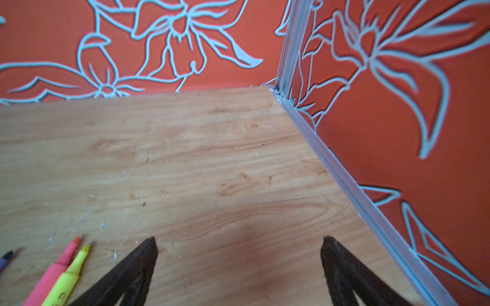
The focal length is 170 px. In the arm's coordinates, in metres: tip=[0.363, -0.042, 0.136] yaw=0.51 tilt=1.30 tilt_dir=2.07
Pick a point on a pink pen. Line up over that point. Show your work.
Pink pen: pixel (57, 269)
Where the gripper would land: (234, 292)
Offset right in the image: about -0.175 m
Offset up in the image: about 0.014 m
Image right, in the arm's axes = (cos(yaw), sin(yaw)) = (cos(0.51), sin(0.51)) = (0.873, 0.488)
Image up, in the arm's axes = (-sin(yaw), cos(yaw)) = (-0.488, 0.873)
Move = offset right * image right + offset up * image up = -0.175 * (0.873, 0.488) + 0.014 * (-0.488, 0.873) = (-0.160, -0.073) m
Target = tip + move = (0.363, -0.042) + (-0.160, -0.073) = (0.203, -0.115) m
Length of the move = sqrt((-0.160)^2 + (-0.073)^2) = 0.176 m
Lined up already (within 0.02 m)? 0.176 >= 0.02, so no
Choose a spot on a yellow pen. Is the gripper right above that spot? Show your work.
Yellow pen: pixel (60, 292)
Where the gripper would land: (234, 292)
Offset right in the image: about -0.160 m
Offset up in the image: about -0.002 m
Image right, in the arm's axes = (cos(yaw), sin(yaw)) = (cos(0.51), sin(0.51)) = (0.873, 0.488)
Image up, in the arm's axes = (-sin(yaw), cos(yaw)) = (-0.488, 0.873)
Move = offset right * image right + offset up * image up = -0.160 * (0.873, 0.488) + (-0.002) * (-0.488, 0.873) = (-0.139, -0.080) m
Target = tip + move = (0.363, -0.042) + (-0.139, -0.080) = (0.224, -0.122) m
Length of the move = sqrt((-0.139)^2 + (-0.080)^2) = 0.160 m
Lined up (within 0.02 m)? 0.160 >= 0.02, so no
